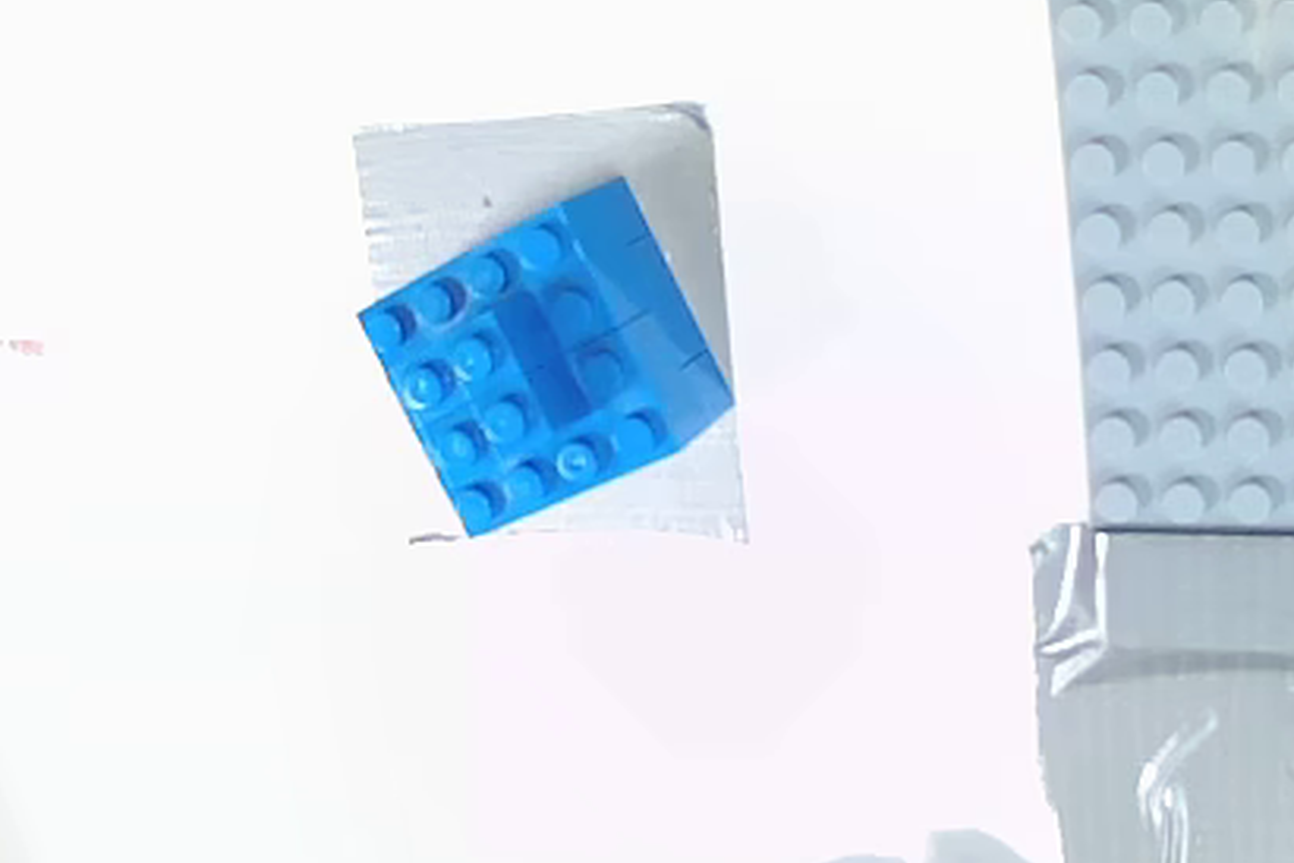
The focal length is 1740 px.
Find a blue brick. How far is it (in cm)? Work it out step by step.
Pixel: (552, 366)
Edge pixels: (416, 427), (681, 295)
Span in pixels = √((681 - 416)² + (427 - 295)²) = 296 px
Real span ≈ 3.6 cm
Distance from the camera = focal length · real span / span in pixels = 1740 · 3.6 / 296 = 21.2 cm
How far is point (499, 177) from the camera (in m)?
0.215
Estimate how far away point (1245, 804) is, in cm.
21.2
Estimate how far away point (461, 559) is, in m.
0.238
